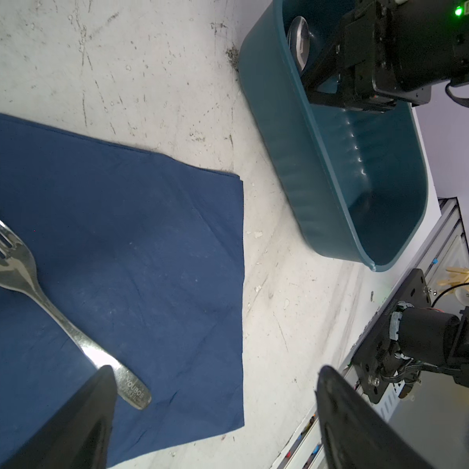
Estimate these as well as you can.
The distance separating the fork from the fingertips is 13.7 centimetres.
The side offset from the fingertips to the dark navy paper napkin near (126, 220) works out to 6.3 centimetres to the left.
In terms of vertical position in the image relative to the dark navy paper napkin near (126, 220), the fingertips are further down.
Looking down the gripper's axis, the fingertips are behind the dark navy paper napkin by 10.5 centimetres.
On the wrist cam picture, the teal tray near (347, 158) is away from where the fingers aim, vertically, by 1.7 centimetres up.
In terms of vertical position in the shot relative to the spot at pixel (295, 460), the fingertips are further up.
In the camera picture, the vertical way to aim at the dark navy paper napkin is up.
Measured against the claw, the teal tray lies right.
